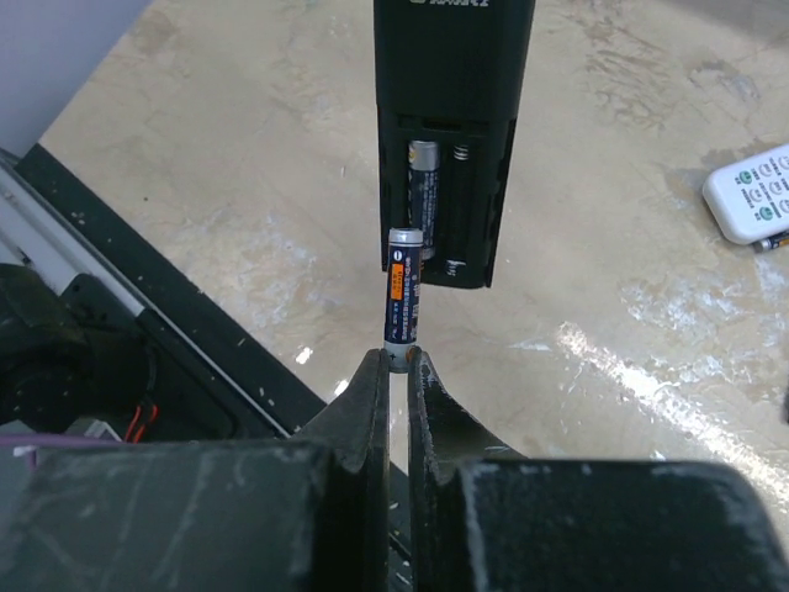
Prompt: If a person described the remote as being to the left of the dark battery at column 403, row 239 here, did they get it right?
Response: no

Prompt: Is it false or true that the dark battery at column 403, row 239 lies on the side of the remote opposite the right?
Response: true

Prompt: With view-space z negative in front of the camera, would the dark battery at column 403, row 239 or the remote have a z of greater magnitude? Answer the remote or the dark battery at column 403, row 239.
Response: the remote

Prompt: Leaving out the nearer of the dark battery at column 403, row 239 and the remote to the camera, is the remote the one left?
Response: yes

